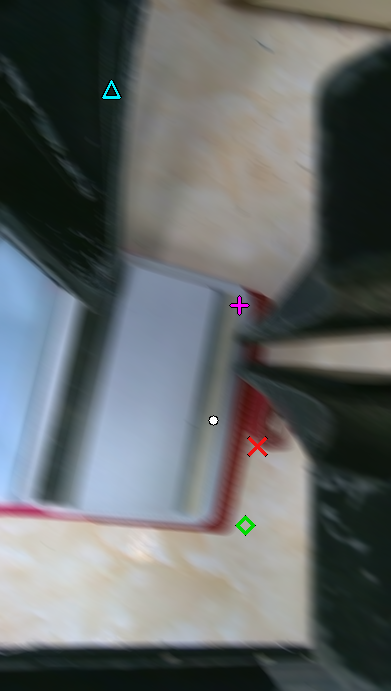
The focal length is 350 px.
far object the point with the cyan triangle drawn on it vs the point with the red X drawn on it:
the point with the red X drawn on it
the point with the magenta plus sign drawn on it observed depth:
14 cm
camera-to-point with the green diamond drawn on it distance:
15 cm
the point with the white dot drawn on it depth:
14 cm
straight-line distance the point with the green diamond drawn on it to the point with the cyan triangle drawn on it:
17 cm
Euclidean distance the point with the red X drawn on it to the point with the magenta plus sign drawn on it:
6 cm
